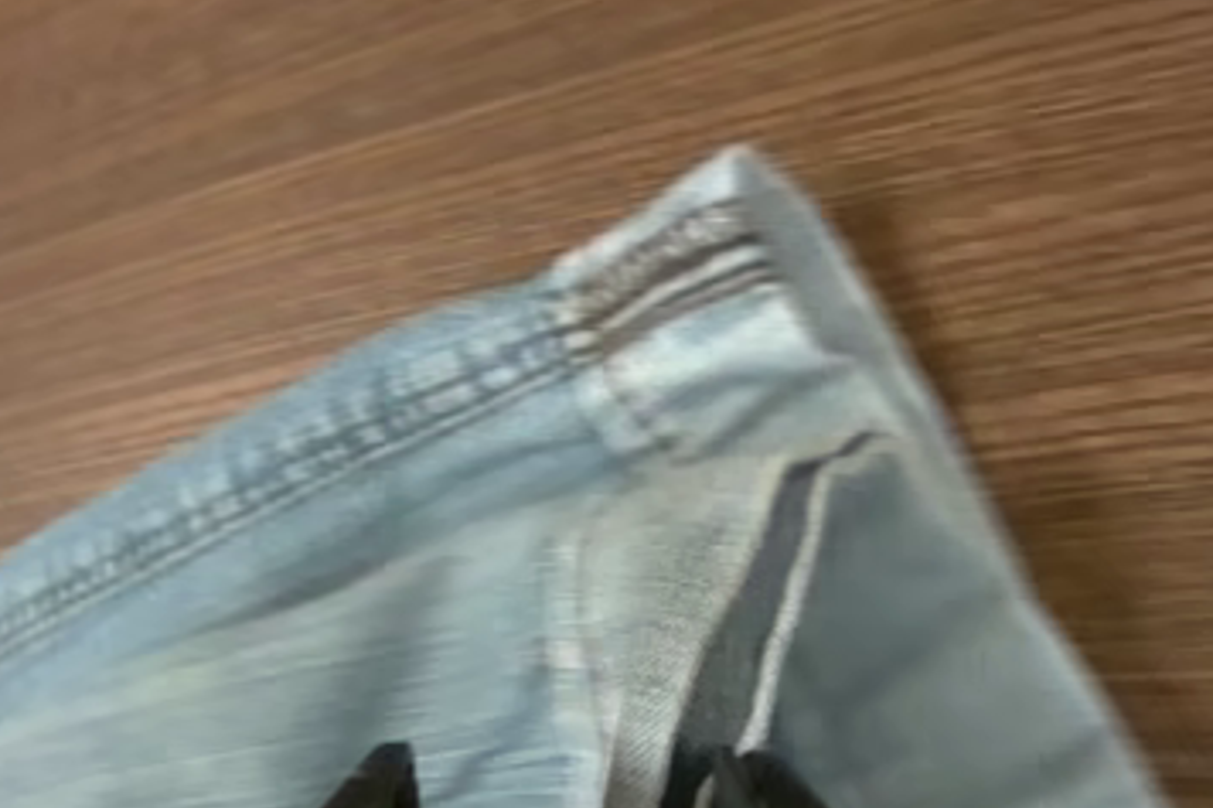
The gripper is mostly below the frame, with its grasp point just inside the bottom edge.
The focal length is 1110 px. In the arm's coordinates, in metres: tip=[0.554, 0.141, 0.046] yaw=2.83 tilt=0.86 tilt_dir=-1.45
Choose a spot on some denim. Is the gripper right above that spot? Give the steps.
Denim: pixel (591, 543)
Where the gripper would land: (776, 791)
Gap right in the picture ~ -0.024 m
Gap up in the picture ~ 0.033 m
Picture right, in the arm's axes = (cos(yaw), sin(yaw)) = (cos(2.83), sin(2.83)) = (-0.952, 0.307)
Picture up, in the arm's axes = (-sin(yaw), cos(yaw)) = (-0.307, -0.952)
Move = gap right * picture right + gap up * picture up = -0.024 * (-0.952, 0.307) + 0.033 * (-0.307, -0.952) = (0.013, -0.039) m
Target = tip + move = (0.554, 0.141) + (0.013, -0.039) = (0.567, 0.102) m
Length of the move = sqrt(0.013**2 + (-0.039)**2) = 0.041 m
Lined up (within 0.02 m)? 0.041 >= 0.02, so no
